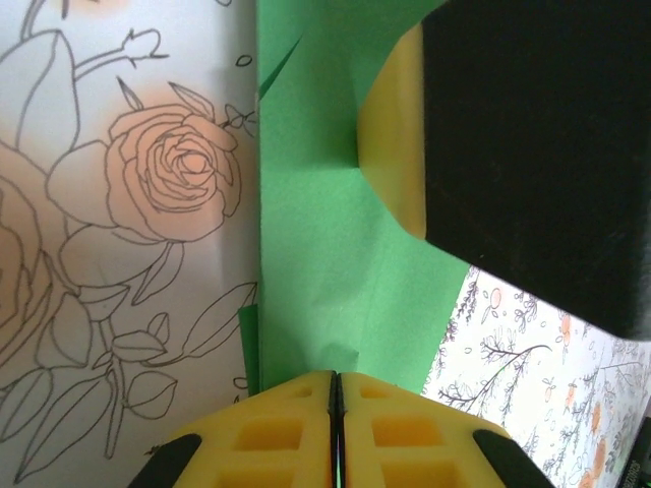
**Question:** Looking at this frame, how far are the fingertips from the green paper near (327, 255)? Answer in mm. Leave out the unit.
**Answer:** 32

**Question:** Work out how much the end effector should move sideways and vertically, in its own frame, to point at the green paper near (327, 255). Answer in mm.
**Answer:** left by 2, up by 30

